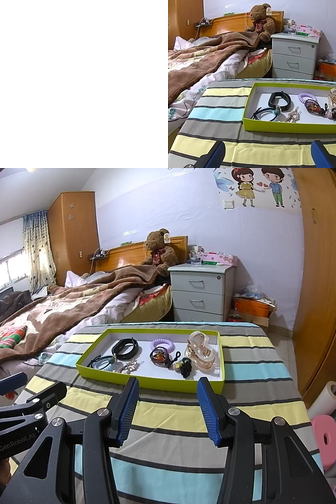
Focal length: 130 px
As seen in the photo, which lies farther from the camera: the spot at pixel column 224, row 5 or the green box near column 302, row 127?
a) the green box near column 302, row 127
b) the spot at pixel column 224, row 5
=> b) the spot at pixel column 224, row 5
Does the black wristband near column 279, row 100 fall at a range of less than 0.2 metres from the camera?
a) No
b) Yes
=> a) No
Seen from the camera, which is farther off, the striped-cloth bench near column 269, row 157 or the spot at pixel column 172, row 67?
a) the striped-cloth bench near column 269, row 157
b) the spot at pixel column 172, row 67
=> b) the spot at pixel column 172, row 67
How far from the camera would you say the spot at pixel column 333, row 34 is?
a) 0.72 metres
b) 0.30 metres
c) 0.46 metres
d) 1.13 metres
=> d) 1.13 metres
